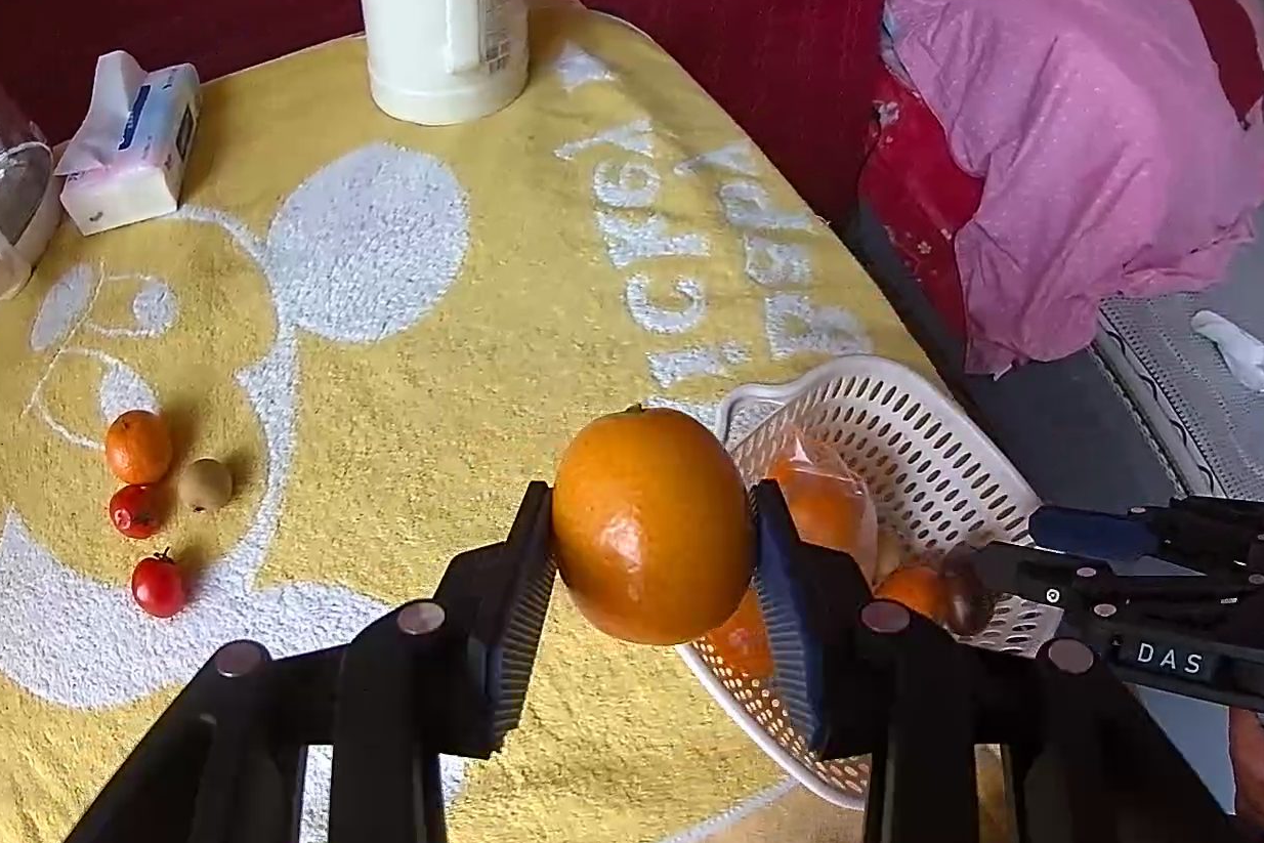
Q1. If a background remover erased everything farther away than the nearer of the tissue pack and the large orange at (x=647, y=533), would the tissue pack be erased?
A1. yes

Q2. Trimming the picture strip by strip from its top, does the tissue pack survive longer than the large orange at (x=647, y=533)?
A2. no

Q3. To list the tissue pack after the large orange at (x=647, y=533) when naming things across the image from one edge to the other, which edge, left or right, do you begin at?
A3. right

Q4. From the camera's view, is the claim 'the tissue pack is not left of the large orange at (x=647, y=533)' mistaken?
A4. yes

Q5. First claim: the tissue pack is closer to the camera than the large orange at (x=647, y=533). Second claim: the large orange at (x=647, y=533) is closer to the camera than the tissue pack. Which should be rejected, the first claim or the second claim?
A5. the first claim

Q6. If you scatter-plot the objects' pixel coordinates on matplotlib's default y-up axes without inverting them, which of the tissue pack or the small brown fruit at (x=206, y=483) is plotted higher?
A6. the small brown fruit

